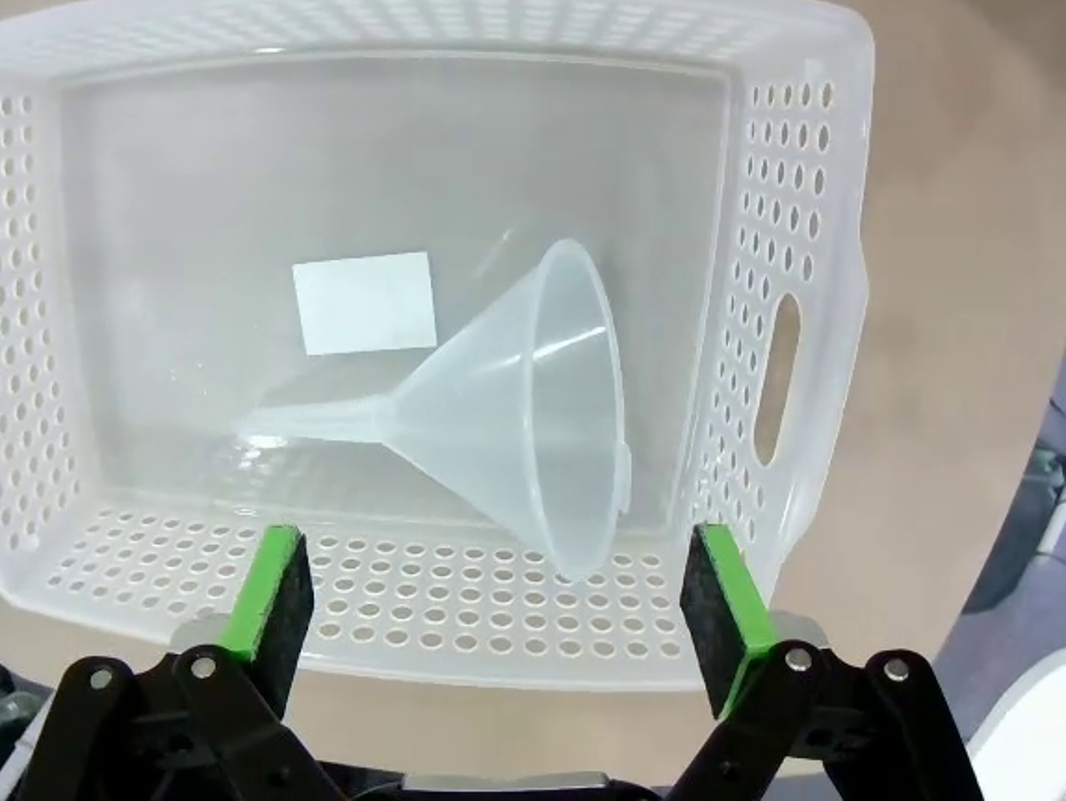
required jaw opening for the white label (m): 0.035
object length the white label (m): 0.050
